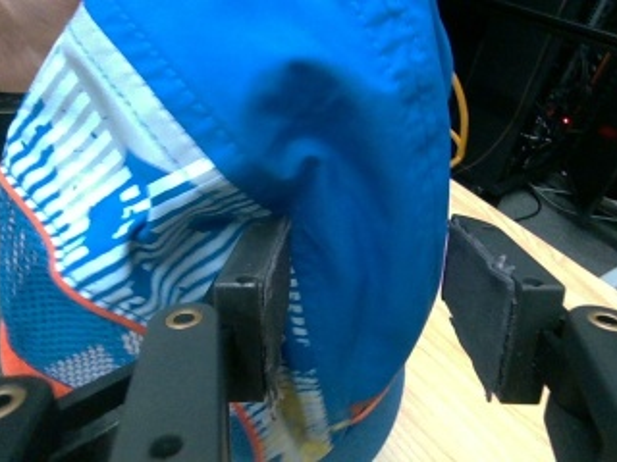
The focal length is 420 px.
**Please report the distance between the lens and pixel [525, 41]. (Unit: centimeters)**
About 130.9 cm.

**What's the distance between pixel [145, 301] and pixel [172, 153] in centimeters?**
About 3.4 cm.

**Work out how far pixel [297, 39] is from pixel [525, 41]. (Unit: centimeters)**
About 151.4 cm.

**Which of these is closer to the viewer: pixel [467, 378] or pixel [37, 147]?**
Pixel [37, 147].

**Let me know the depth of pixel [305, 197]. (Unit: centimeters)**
About 9.1 cm.

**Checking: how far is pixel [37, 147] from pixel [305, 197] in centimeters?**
About 6.0 cm.

